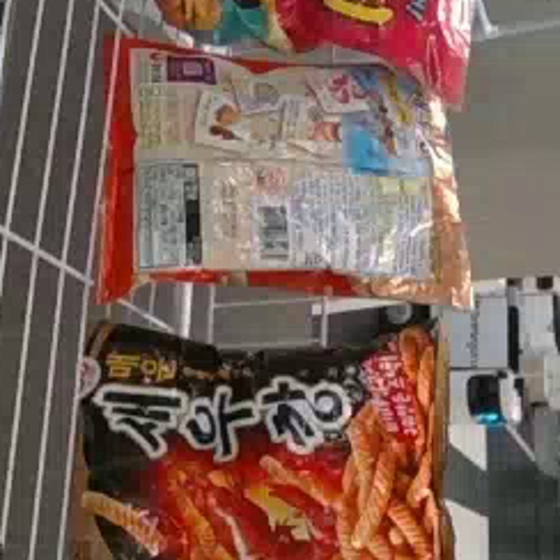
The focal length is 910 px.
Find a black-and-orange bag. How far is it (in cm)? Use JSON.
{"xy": [262, 487], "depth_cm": 45.4}
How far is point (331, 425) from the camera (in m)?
0.464
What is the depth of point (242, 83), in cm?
54.0
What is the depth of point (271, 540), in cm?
45.2
